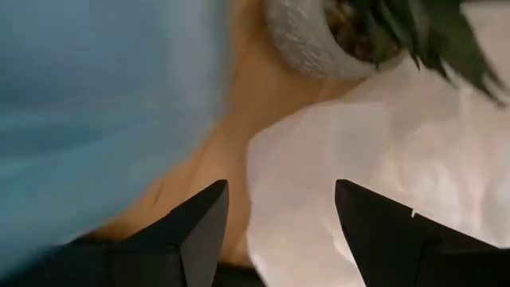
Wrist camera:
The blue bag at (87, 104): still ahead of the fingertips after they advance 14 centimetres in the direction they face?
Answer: no
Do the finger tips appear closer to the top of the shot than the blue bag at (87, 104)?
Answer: no
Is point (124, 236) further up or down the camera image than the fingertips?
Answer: down
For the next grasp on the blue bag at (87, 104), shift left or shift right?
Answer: left
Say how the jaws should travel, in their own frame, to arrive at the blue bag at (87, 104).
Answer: left: 11.9 centimetres; up: 2.4 centimetres; forward: 6.7 centimetres
